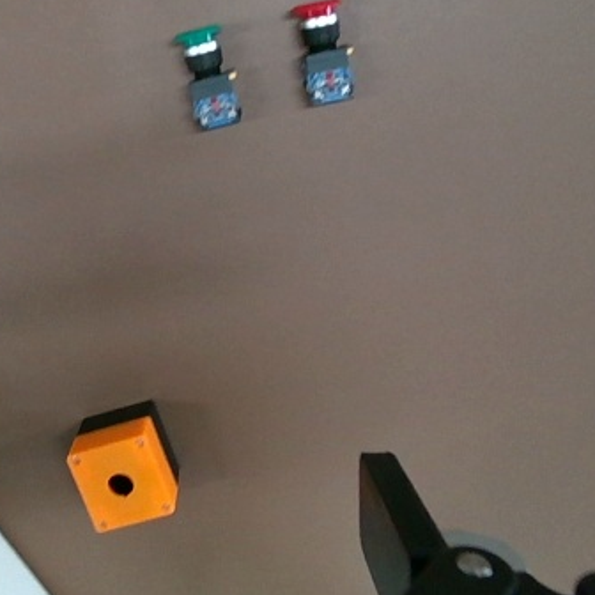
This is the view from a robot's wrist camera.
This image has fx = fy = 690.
**gripper aperture needed for the orange box at <119, 461>, in centimeters? Roughly is fine. Don't use digits.**
nine centimetres

**How far into the scene is the orange box at <119, 461>, counting from the camera, in centimeters? Roughly is fine. Don't use digits.**
fifty-nine centimetres

